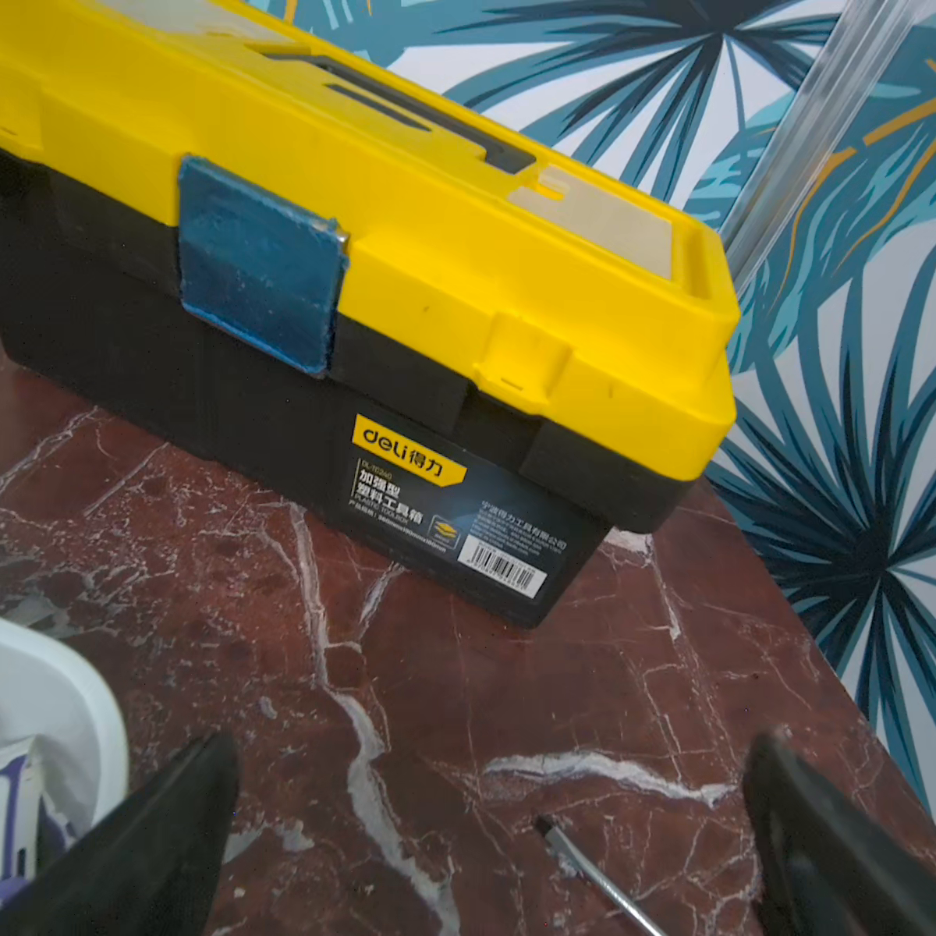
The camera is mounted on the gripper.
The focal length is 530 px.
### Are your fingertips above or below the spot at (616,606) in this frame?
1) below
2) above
1

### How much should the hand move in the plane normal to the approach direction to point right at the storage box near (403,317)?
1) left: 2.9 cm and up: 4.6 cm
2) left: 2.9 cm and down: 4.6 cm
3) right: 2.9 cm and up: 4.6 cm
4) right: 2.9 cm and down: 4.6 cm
1

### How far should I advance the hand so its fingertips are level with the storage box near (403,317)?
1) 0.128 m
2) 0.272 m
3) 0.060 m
1

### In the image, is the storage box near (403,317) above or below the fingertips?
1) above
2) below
1

